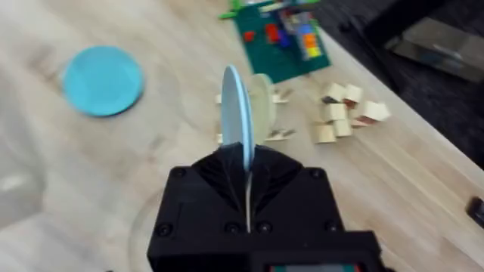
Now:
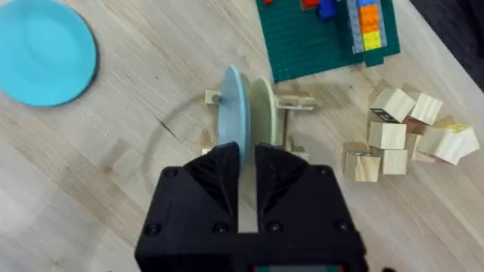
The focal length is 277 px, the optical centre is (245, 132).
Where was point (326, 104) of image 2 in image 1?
[294, 99]
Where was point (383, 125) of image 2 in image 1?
[331, 105]
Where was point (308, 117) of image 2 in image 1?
[284, 107]
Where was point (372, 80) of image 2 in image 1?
[318, 82]
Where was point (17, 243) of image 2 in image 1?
[82, 225]
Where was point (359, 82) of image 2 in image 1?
[311, 84]
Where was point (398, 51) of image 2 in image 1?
[330, 64]
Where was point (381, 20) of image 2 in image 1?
[317, 42]
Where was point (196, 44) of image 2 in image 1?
[205, 68]
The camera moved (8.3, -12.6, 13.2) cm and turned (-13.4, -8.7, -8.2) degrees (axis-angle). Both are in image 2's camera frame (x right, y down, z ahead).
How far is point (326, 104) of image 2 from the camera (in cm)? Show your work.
Match in image 1: (294, 99)
Lens distortion: small
Corrected for the turn = (294, 99) rotated by (13.4, 8.7, 8.2) degrees = (353, 39)
Shift in y = 39 - 104 = -65 px
Pixels from centre = 39 - 132 = -93 px
Depth = (focal length * move down - pixels from centre * move ahead) / shift = (277 * (-12.6) - (-93) * 13.2) / (-65) = (-3490.2 - (-1227.6)) / (-65) = -2262.6 / (-65) = 34.8 cm
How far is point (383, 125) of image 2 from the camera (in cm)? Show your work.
Match in image 1: (331, 105)
Lens distortion: small
Corrected for the turn = (331, 105) rotated by (13.4, 8.7, 8.2) degrees = (394, 50)
Shift in y = 50 - 125 = -75 px
Pixels from centre = 50 - 132 = -82 px
Depth = (focal length * move down - pixels from centre * move ahead) / shift = (277 * (-12.6) - (-82) * 13.2) / (-75) = (-3490.2 - (-1082.4)) / (-75) = -2407.8 / (-75) = 32.1 cm
